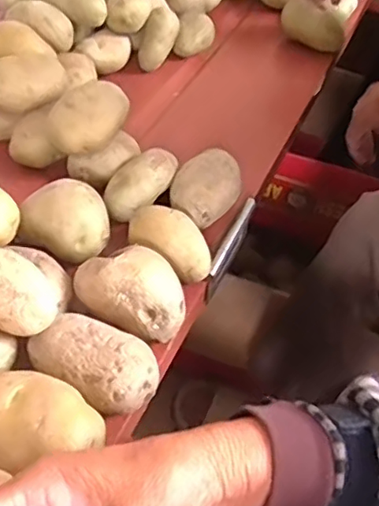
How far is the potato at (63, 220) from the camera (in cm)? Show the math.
Endpoints: (18, 227), (110, 226)
Real size ≈ 7.5 cm
Apparent size = √((110 - 18)² + (227 - 226)²) = 92 px
Focal length ≈ 590 px
Distance from the camera = focal length × real size / apparent size = 590 × 7.5 / 92 = 48.1 cm
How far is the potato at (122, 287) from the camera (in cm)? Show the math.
Endpoints: (74, 293), (184, 293)
Real size ≈ 8.2 cm
Apparent size = 184 - 74 = 110 px
Distance from the camera = focal length × real size / apparent size = 590 × 8.2 / 110 = 44.0 cm
